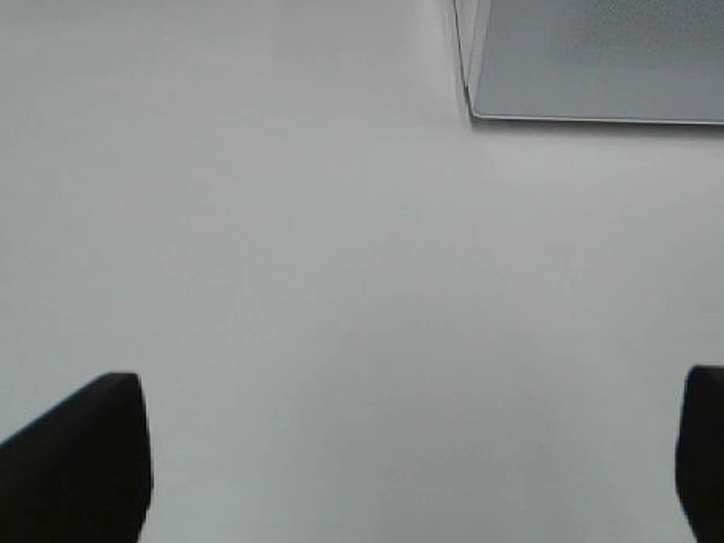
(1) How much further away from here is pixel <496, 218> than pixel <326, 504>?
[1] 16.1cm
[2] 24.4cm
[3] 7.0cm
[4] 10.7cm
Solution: [4]
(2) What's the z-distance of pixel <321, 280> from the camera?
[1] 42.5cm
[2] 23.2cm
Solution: [1]
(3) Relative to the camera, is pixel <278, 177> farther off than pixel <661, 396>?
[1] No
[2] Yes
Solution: [2]
